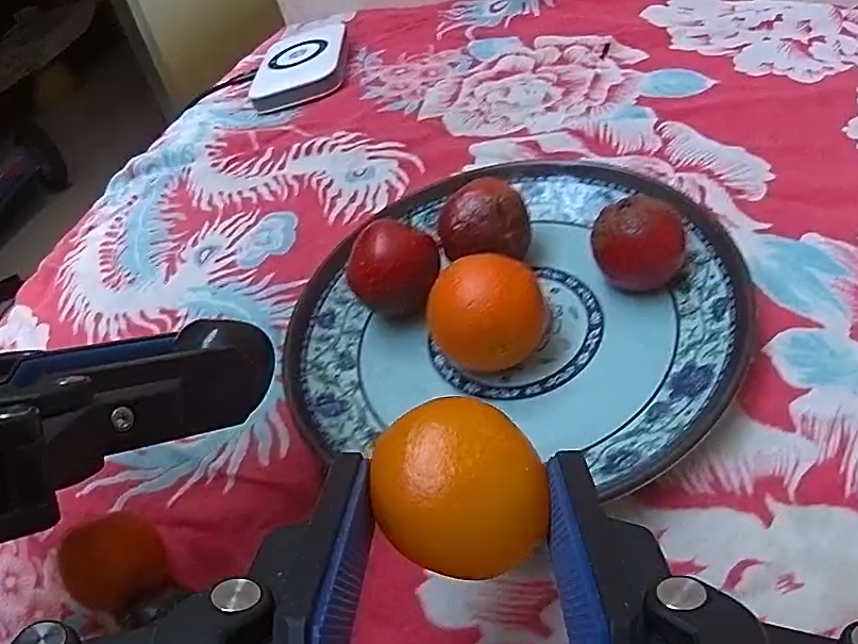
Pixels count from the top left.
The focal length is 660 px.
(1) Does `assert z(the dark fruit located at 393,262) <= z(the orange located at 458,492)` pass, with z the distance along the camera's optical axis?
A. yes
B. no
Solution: B
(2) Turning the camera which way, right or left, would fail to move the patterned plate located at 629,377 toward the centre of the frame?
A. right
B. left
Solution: B
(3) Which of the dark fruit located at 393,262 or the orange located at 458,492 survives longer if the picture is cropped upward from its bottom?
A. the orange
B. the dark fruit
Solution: B
